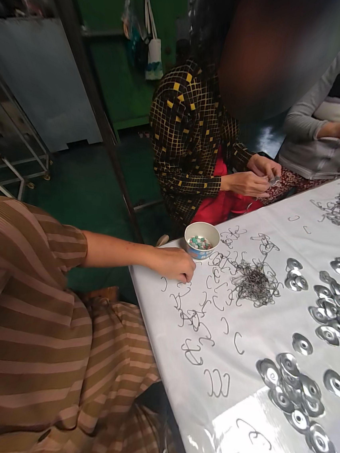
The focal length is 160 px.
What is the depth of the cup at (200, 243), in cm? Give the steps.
Endpoints: (201, 221), (201, 260)
Real size: about 11.0 cm
Size in the image = 260 - 221 = 39 px
Distance from the camera = focal length * real size / size in the image = 160 * 11.0 / 39 = 45.1 cm
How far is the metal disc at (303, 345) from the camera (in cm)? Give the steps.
Endpoints: (302, 335), (302, 354)
Real size: about 4.2 cm
Size in the image = 354 - 335 = 19 px
Distance from the camera = focal length * real size / size in the image = 160 * 4.2 / 19 = 35.4 cm
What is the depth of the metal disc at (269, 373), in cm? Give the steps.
Endpoints: (259, 360), (275, 387)
Real size: about 6.1 cm
Size in the image = sqrt((275 - 259)^2 + (387 - 360)^2) = 31 px
Distance from the camera = focal length * real size / size in the image = 160 * 6.1 / 31 = 31.5 cm
